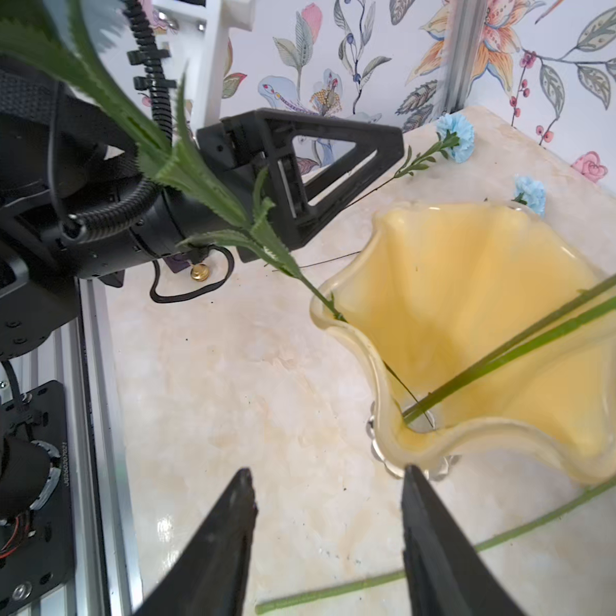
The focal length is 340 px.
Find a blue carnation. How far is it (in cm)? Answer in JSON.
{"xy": [453, 122], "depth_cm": 53.3}
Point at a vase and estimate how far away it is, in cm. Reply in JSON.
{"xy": [459, 272], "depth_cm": 21.9}
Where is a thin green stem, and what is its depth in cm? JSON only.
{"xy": [504, 353], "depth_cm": 21.2}
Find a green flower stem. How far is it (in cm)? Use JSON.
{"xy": [555, 332], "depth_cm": 18.0}
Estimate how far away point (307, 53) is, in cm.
50.3
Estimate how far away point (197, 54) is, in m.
0.172
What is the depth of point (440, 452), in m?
0.132
